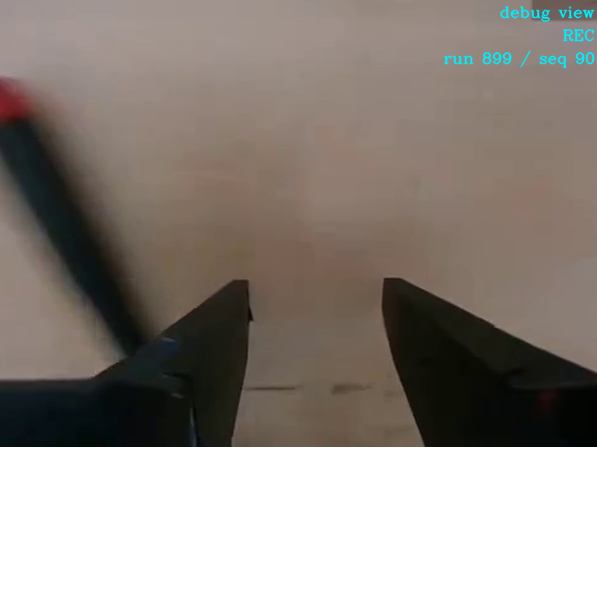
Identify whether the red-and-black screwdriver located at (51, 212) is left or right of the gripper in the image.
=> Left.
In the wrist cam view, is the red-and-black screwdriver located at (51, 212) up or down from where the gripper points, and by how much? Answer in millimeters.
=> 24mm up in the tool frame.
